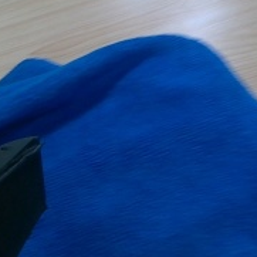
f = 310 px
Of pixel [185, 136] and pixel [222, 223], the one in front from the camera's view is pixel [222, 223].
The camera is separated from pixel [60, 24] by 250 millimetres.
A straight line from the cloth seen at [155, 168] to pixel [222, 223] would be 42 millimetres long.
